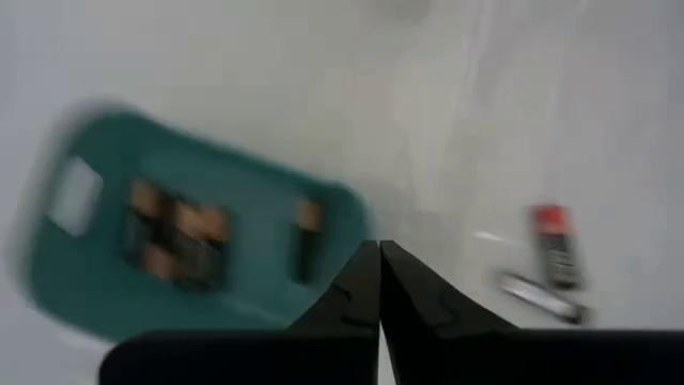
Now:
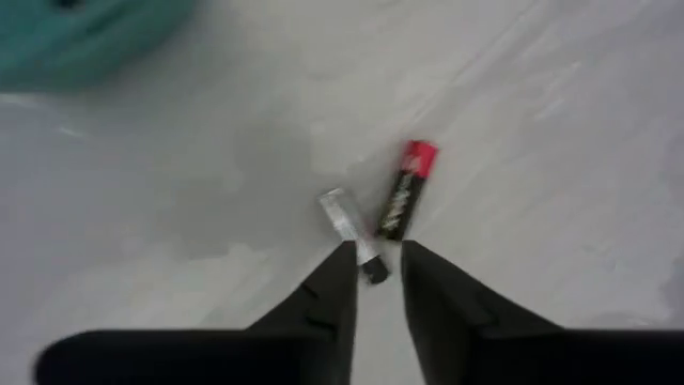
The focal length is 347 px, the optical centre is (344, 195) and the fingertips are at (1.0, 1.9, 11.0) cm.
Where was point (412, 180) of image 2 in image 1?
[558, 239]
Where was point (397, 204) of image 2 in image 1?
[559, 262]
